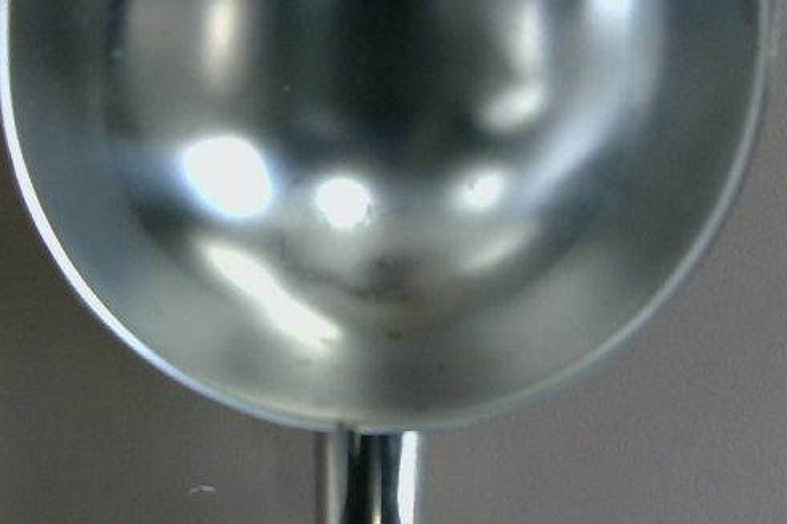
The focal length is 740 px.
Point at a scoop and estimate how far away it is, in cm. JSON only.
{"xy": [382, 93], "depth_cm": 12.8}
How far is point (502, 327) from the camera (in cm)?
12.1
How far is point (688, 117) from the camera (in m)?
0.128
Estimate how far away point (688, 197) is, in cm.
12.6
